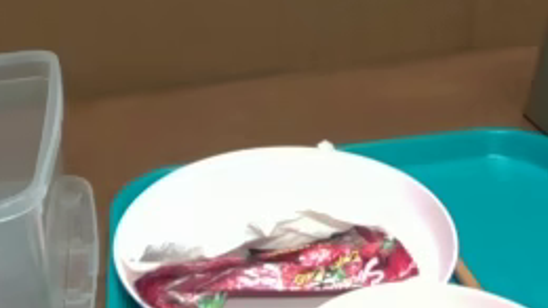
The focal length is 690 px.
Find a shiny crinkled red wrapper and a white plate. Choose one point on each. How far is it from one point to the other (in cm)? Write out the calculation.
Shiny crinkled red wrapper: pixel (359, 258), depth ≈ 34.8 cm
White plate: pixel (262, 184), depth ≈ 44.3 cm
Difference across the image ≈ 5.3 cm
Depth difference = 44.3 − 34.8 = 9.5 cm
Straight-line distance = √(difference across the image² + depth difference²) = √(5.3² + 9.5²) = 10.9 cm
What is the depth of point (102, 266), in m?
0.40
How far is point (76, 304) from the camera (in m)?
0.37
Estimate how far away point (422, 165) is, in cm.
46.7
